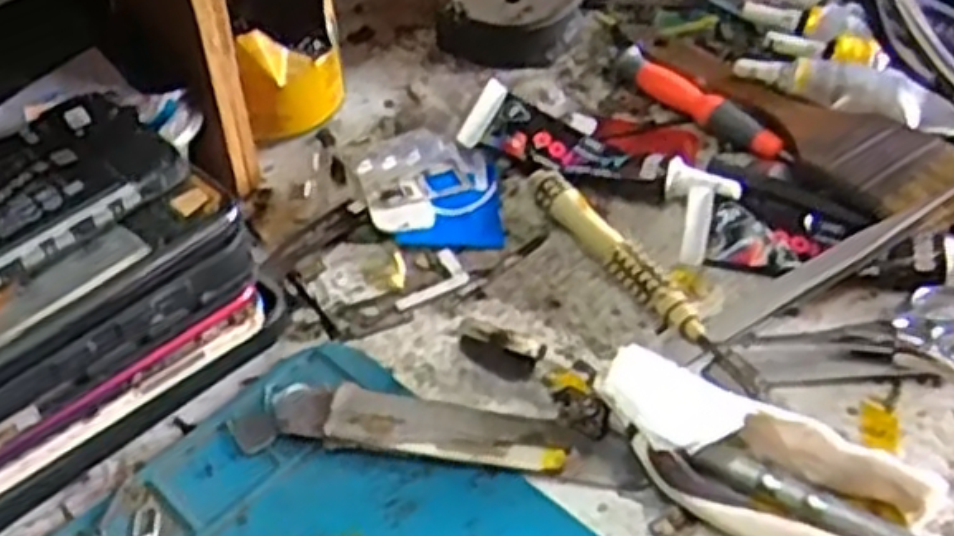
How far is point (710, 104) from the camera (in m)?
0.440
